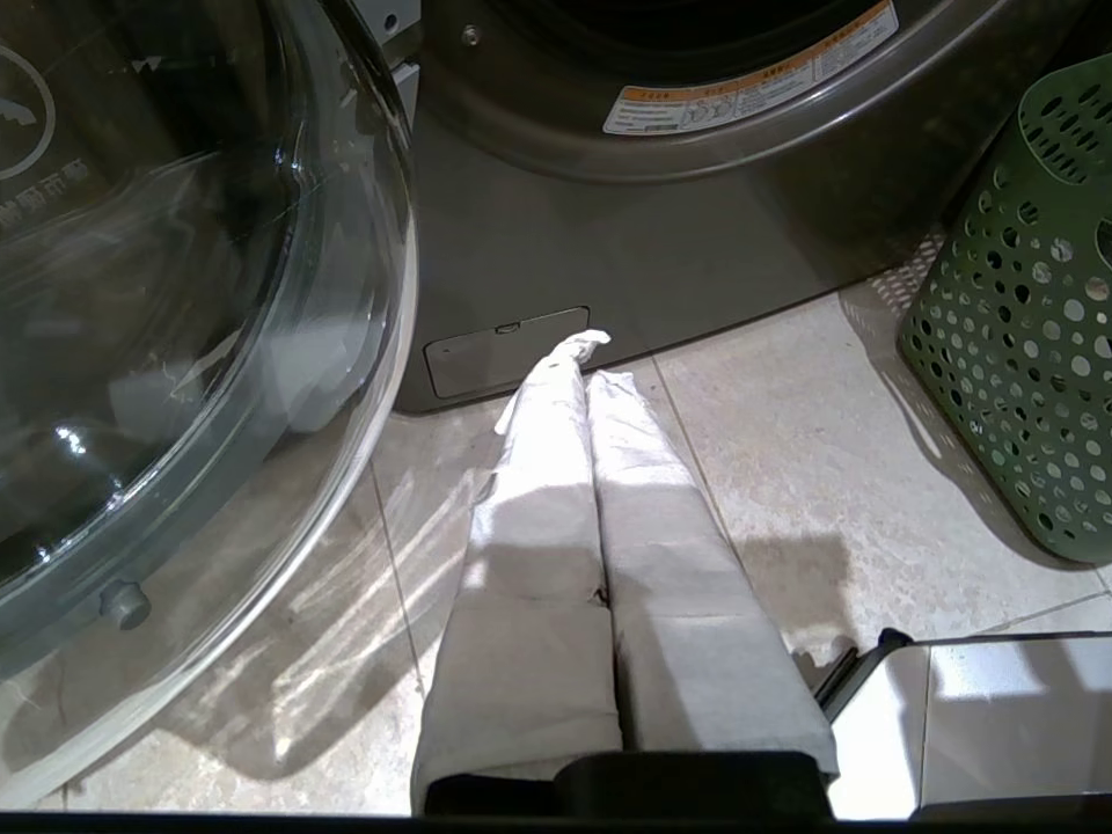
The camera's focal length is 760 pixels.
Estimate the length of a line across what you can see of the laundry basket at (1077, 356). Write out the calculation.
Actual size ≈ 44.7 cm
Endpoints: (1077, 65), (1077, 560)
Size in the image = 560 - 65 = 495 px
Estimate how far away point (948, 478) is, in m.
0.811
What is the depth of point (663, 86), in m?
0.584
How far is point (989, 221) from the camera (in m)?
0.662
